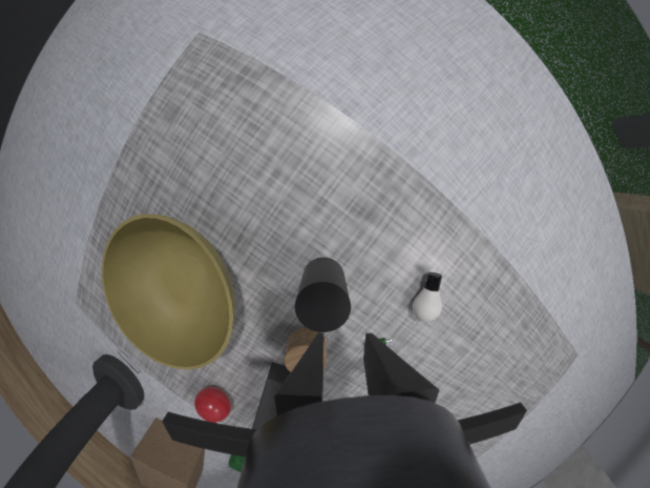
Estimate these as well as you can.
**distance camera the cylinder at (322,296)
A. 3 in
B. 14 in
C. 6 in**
C

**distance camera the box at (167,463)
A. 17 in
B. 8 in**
B

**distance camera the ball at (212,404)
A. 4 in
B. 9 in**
B

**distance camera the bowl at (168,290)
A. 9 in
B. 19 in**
A

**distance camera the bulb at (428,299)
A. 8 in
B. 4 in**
A

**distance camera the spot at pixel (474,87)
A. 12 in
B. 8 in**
B

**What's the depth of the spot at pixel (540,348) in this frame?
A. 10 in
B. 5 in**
A

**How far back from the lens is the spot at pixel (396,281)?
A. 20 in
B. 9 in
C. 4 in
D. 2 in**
B

